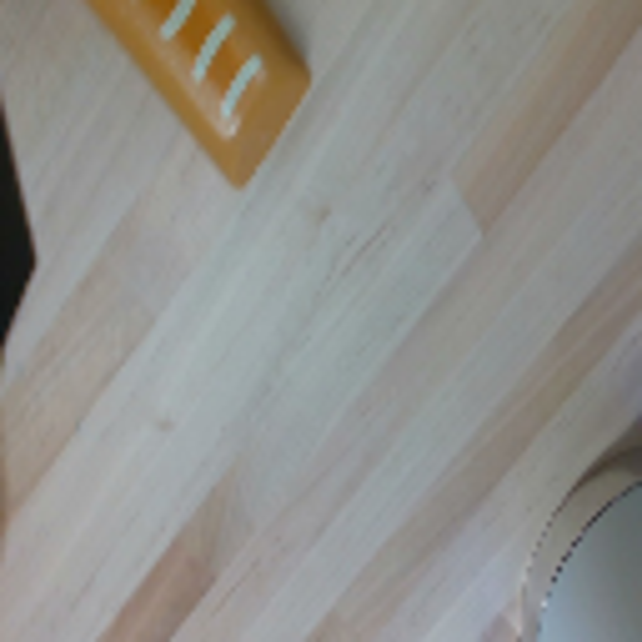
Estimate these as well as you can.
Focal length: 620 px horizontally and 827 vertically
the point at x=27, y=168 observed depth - 246 mm
